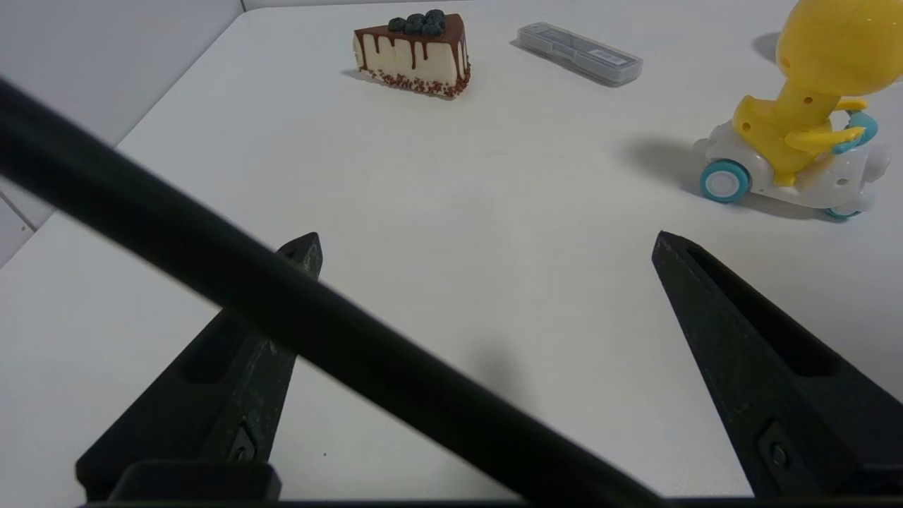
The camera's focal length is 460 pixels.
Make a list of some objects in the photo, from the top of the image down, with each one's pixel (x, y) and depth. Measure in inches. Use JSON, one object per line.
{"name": "yellow duck toy", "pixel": [828, 51], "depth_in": 7.7}
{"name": "chocolate cake slice", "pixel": [427, 53], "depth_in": 14.0}
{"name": "gray plastic case", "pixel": [614, 67], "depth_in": 14.6}

